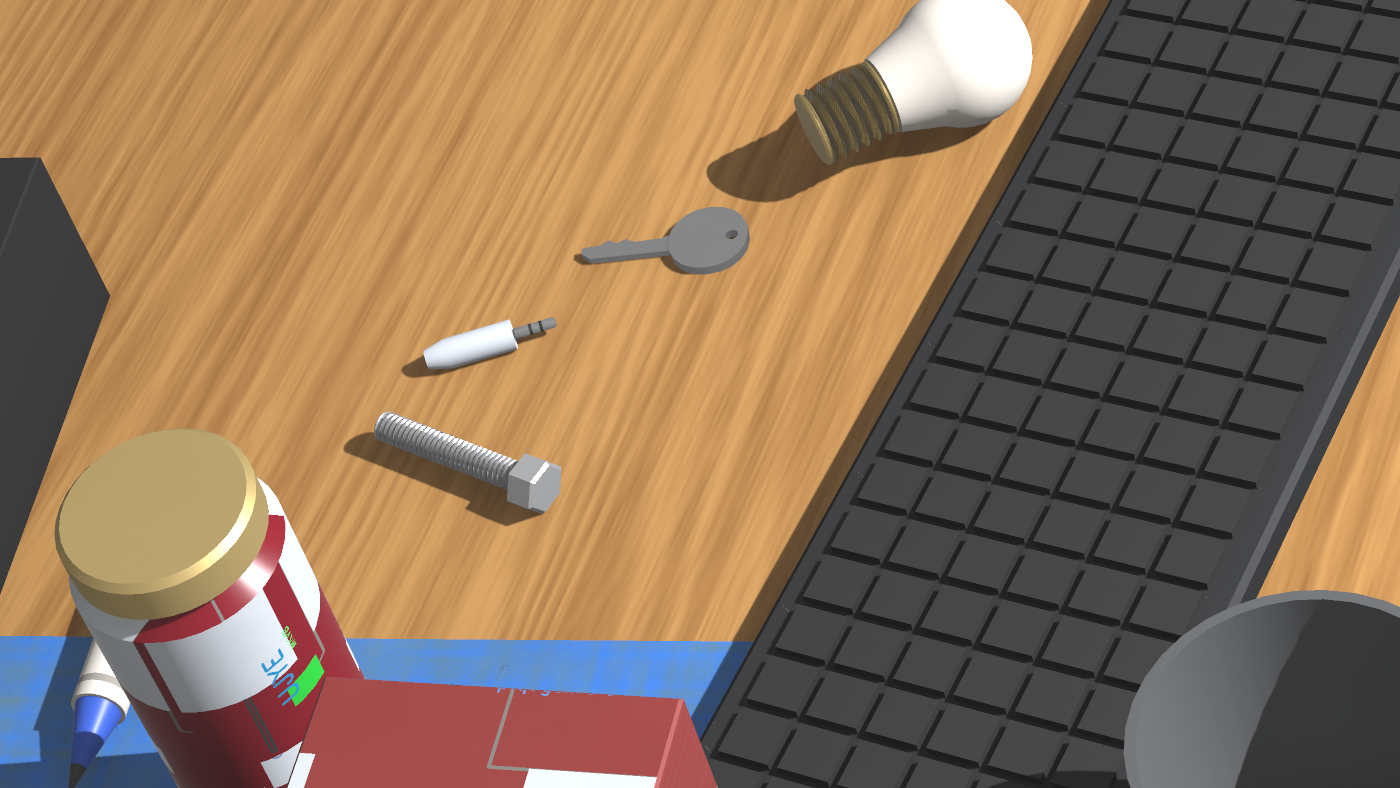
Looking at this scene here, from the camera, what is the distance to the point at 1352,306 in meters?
1.17

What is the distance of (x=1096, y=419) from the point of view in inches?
45.53

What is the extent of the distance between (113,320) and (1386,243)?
42.0cm

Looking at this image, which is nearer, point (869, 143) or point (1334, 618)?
point (1334, 618)

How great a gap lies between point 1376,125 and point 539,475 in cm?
27.9

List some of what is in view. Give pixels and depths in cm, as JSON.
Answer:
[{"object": "key", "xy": [686, 243], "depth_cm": 126.1}, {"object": "jar", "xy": [201, 605], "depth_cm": 102.9}]

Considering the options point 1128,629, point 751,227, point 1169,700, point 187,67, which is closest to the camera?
point 1169,700

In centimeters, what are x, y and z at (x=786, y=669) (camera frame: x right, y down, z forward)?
(2.5, 7.9, 112.2)

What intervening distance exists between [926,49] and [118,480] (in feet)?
1.08

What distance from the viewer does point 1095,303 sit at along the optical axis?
1186mm

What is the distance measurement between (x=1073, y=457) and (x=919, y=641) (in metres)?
0.08

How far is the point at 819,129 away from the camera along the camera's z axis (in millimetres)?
1242

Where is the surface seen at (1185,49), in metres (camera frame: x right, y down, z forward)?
(0.154, -0.109, 1.247)

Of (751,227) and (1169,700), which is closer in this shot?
(1169,700)

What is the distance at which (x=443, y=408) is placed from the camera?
124.3 centimetres

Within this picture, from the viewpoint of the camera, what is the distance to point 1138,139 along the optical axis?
1226mm

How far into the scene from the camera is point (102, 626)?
1.04 meters

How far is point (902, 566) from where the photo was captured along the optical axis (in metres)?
1.14
